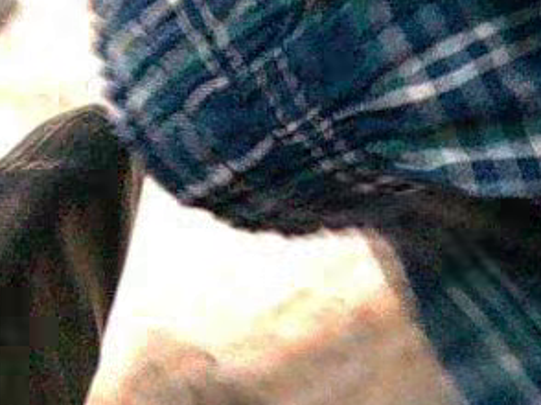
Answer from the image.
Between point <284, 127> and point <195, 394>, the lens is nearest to point <284, 127>.
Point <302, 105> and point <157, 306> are 0.745 m apart.
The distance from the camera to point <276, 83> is 0.078 m.
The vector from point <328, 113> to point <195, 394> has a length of 0.735 m.
